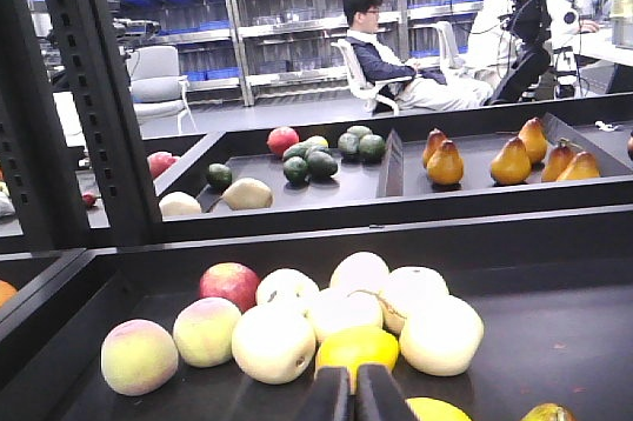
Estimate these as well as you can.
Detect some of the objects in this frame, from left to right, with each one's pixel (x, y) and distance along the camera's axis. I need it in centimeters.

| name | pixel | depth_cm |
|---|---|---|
| pale yellow apple | [139, 356] | 59.2 |
| pale yellow apple | [202, 331] | 62.6 |
| red apple | [235, 282] | 71.1 |
| red apple | [279, 139] | 147.8 |
| yellow lemon | [350, 347] | 55.6 |
| brown orange pear | [435, 138] | 120.7 |
| brown orange pear | [445, 166] | 113.4 |
| brown orange pear | [511, 166] | 110.6 |
| brown orange pear | [533, 138] | 119.8 |
| brown orange pear | [560, 155] | 101.4 |
| brown orange pear | [584, 165] | 95.2 |

